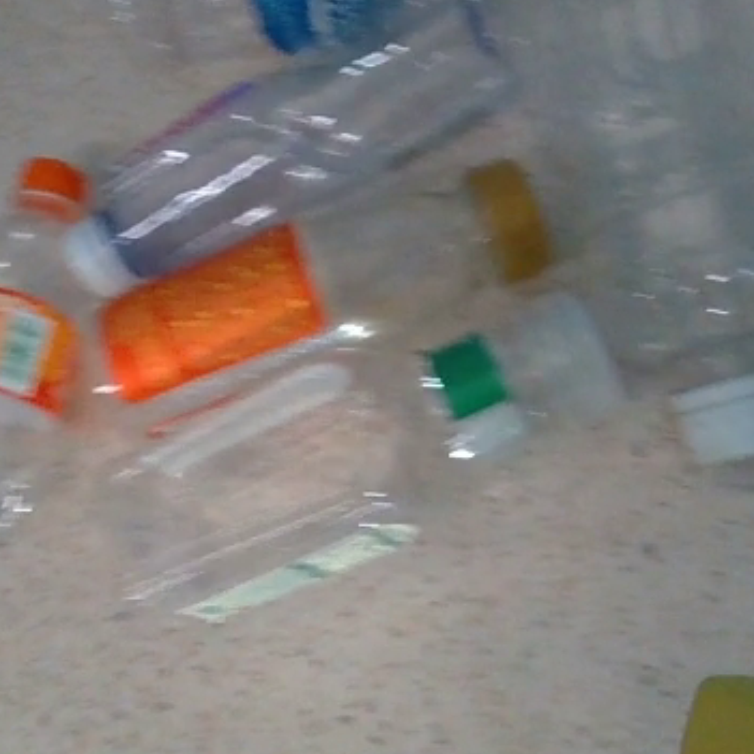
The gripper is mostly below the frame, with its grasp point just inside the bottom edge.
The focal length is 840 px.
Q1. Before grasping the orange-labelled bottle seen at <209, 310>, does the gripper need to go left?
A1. Yep

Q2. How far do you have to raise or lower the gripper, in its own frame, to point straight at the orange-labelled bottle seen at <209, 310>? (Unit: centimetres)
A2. 2.1 down

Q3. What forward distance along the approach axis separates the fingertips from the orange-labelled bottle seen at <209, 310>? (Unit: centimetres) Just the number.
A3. 19.3

